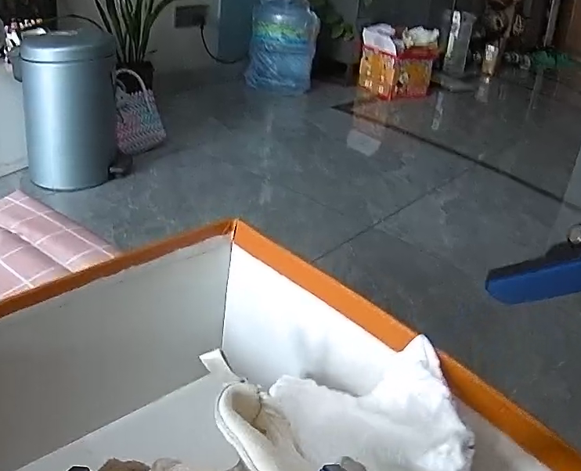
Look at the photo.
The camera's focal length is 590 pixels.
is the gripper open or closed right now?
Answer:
can't tell, since the gripper's jaws aren't clearly visible in this shot.
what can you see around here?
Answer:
there's an orange-rimmed box with white fabric items in it, a pedal bin, a woven bag, a plant, a big water bottle, a red and yellow box, a pink checked mat and a blue bar.
depth from camera for the spot at pixel (128, 169)
[m] Tell me briefly.
Answer:
Somewhere near 1.59 m.
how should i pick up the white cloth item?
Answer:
pinch a raised fold of the fabric gently and lift it straight up so it doesn't snag on the edge.
quick check: the spot at pixel (339, 36) or the spot at pixel (337, 183) closer to cam? Answer in a sentence.
Answer:
That's the spot at pixel (337, 183).
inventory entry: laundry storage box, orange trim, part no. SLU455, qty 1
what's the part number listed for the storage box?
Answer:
SLU455
